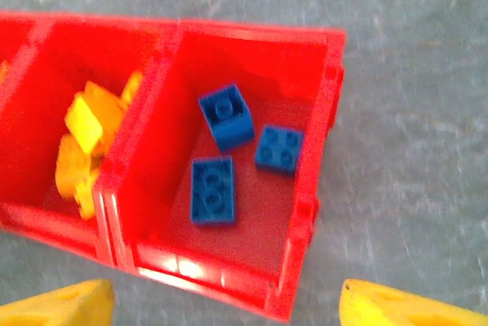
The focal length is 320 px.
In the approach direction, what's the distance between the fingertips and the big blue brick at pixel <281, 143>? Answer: That'd be 16.4 cm.
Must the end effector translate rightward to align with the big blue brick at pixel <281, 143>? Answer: Yes
